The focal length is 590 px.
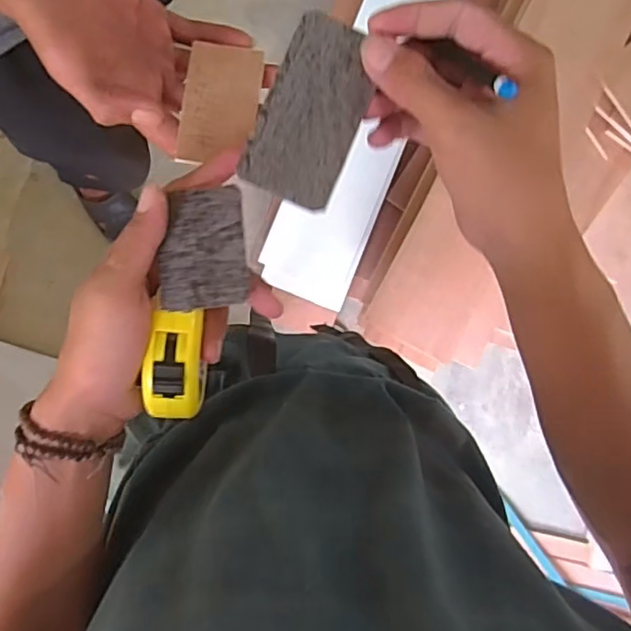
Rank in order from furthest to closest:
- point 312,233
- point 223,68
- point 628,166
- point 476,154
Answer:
point 628,166
point 312,233
point 223,68
point 476,154

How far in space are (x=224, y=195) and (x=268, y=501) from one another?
0.545 ft

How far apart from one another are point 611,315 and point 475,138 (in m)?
0.121

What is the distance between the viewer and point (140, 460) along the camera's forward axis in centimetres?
40.3

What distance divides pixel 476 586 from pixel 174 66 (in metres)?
0.334

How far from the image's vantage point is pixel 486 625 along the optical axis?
0.244 metres

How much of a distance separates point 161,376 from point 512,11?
1.359 meters

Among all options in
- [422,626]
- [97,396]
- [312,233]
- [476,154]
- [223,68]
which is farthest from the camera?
[312,233]

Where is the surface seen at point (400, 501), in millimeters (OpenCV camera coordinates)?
(46, 102, 326)

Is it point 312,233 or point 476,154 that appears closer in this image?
point 476,154

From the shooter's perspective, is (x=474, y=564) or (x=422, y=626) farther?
(x=474, y=564)

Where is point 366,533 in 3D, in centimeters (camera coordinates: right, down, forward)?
(2.5, 10.8, 29.5)

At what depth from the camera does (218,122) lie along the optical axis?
346mm

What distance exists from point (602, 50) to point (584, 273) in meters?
1.361

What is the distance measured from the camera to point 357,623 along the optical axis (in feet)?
0.800

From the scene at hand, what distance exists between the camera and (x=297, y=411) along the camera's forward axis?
39.2 cm

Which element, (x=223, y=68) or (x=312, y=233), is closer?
(x=223, y=68)

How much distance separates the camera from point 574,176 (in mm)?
1495

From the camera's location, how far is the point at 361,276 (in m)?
1.504

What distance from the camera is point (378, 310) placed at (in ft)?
4.302

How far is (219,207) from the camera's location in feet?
1.042

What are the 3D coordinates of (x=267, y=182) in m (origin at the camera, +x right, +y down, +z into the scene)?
(-0.024, -0.066, 0.290)

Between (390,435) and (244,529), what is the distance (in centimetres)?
12.6
